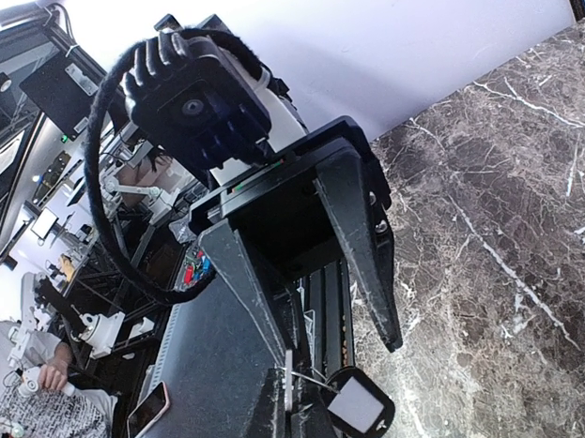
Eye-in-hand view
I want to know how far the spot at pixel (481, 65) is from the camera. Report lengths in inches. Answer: 22.4
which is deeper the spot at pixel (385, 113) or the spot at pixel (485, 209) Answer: spot at pixel (385, 113)
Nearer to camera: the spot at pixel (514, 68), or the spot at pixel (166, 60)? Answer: spot at pixel (166, 60)
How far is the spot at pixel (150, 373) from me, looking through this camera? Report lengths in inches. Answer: 24.7
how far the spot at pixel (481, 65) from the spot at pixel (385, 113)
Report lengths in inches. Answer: 10.0
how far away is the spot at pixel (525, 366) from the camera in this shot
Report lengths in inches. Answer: 8.9
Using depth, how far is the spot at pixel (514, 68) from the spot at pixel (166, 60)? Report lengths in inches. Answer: 26.2
